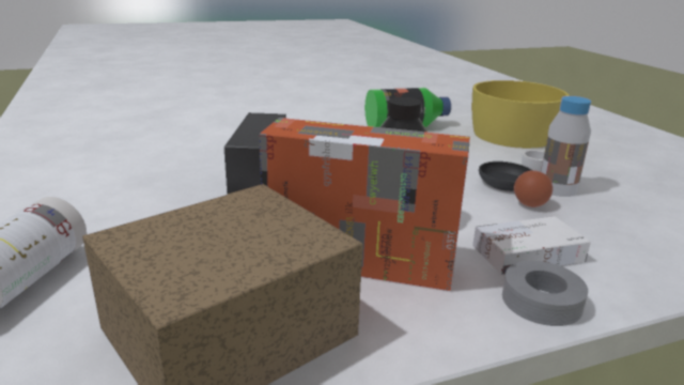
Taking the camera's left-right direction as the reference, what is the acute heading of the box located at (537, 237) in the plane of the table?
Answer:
Roughly 16 deg
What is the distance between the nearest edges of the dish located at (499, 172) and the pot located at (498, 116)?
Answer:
Roughly 3.9 inches
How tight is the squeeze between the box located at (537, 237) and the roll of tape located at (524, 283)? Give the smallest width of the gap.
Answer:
Roughly 0.4 inches
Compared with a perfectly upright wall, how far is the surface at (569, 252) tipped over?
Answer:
Roughly 0 deg
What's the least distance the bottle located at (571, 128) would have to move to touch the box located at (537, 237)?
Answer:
Roughly 4.0 inches
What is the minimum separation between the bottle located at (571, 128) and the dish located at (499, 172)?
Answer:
Roughly 0.2 inches
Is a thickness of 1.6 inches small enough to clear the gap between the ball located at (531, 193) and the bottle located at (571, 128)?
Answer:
No
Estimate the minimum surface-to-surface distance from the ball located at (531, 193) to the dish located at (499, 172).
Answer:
Roughly 0.3 inches
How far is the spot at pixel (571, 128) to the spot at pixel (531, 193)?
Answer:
Roughly 3.5 inches
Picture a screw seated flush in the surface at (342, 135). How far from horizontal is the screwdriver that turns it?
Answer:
Roughly 90 deg
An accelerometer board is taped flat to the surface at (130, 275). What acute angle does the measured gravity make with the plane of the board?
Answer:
Roughly 90 deg
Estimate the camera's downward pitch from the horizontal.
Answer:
Roughly 25 deg
